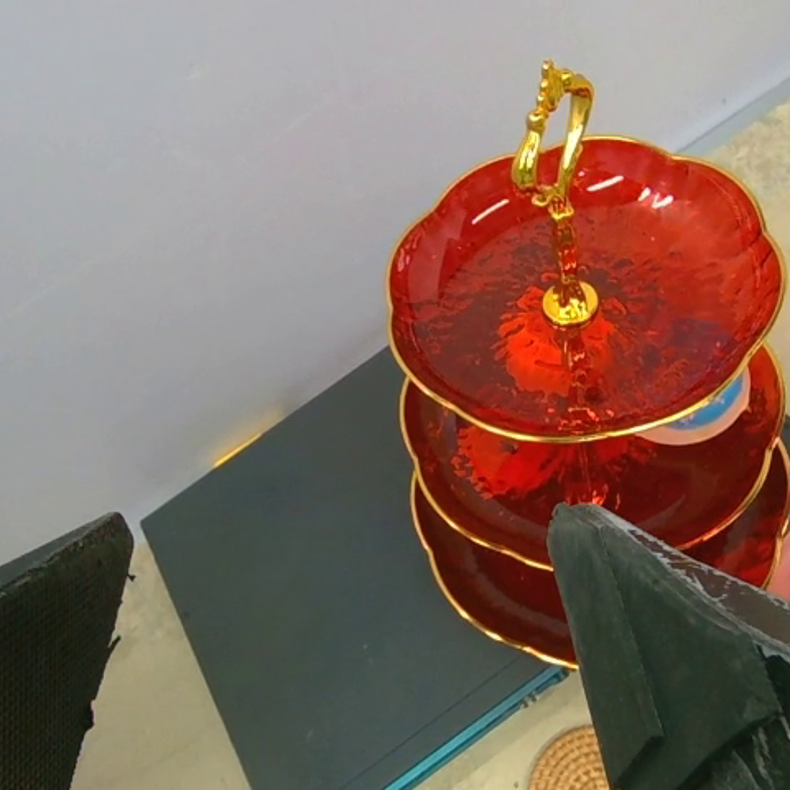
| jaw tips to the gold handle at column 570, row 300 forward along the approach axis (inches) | 6.1 |
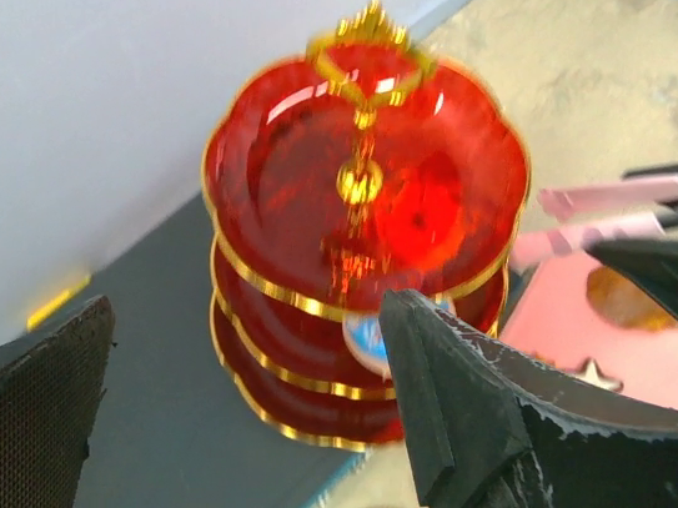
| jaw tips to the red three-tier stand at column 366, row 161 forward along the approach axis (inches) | 4.9 |
